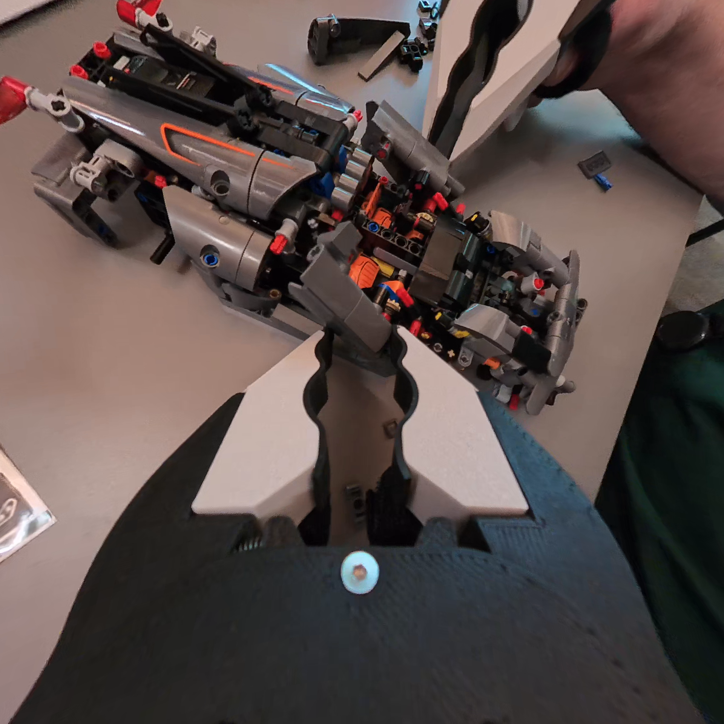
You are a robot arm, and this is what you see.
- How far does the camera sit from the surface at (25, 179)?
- 15.5 centimetres from the camera.
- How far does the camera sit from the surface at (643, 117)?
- 25.2 centimetres from the camera.
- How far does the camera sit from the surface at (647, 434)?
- 21.0 centimetres from the camera.
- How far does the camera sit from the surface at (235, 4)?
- 20.9 centimetres from the camera.
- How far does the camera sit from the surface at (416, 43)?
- 23.0 centimetres from the camera.
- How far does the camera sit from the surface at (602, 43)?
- 16.3 centimetres from the camera.
